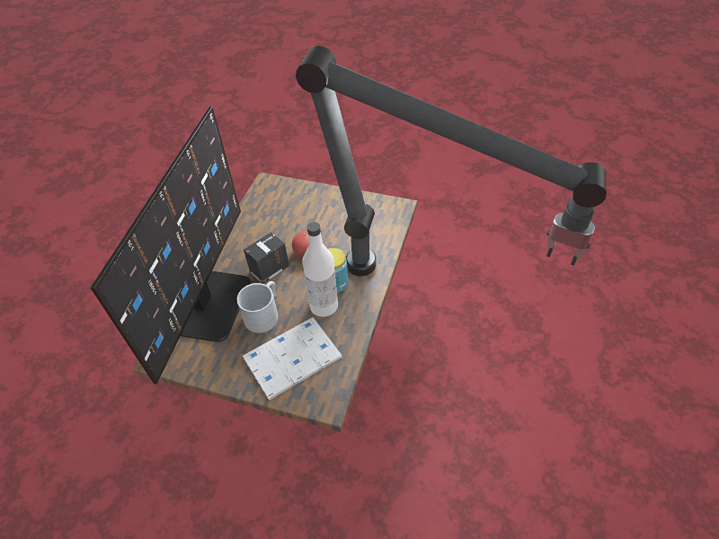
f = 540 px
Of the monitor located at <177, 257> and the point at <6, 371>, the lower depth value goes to the monitor located at <177, 257>.
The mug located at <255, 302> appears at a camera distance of one hundred forty-four centimetres.
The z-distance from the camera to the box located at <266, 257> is one hundred forty-five centimetres.
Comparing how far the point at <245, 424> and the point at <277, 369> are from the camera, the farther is the point at <245, 424>.
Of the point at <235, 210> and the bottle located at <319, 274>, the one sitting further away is the point at <235, 210>.
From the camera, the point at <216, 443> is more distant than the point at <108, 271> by ninety-one centimetres.
